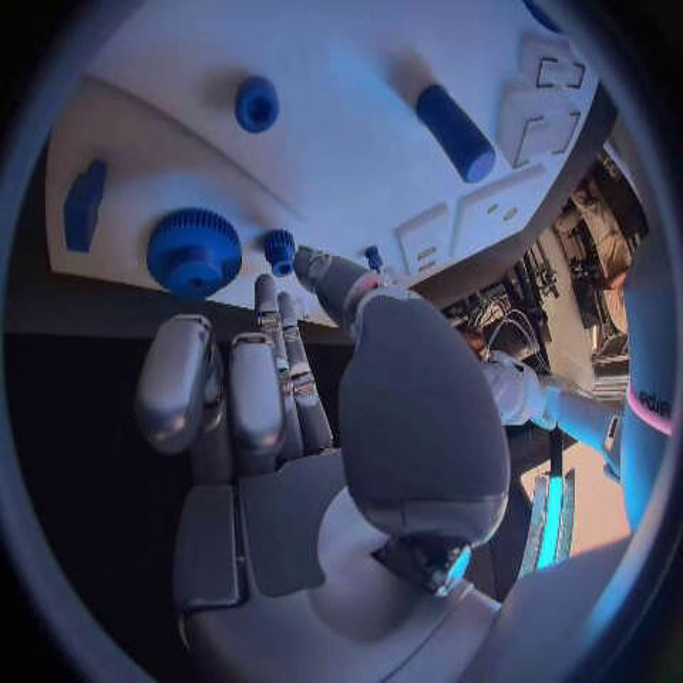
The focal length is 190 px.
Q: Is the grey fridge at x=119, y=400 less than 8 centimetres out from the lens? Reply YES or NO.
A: I can't answer that: there isn't a grey fridge in the photo.
Q: Where in the image do you see the large blue gear, and how far from the camera (in centimeters)?
A: x=192, y=255, 8 centimetres
Q: Point to a small blue gear, then give the depth in centimeters.
A: x=278, y=246, 12 centimetres
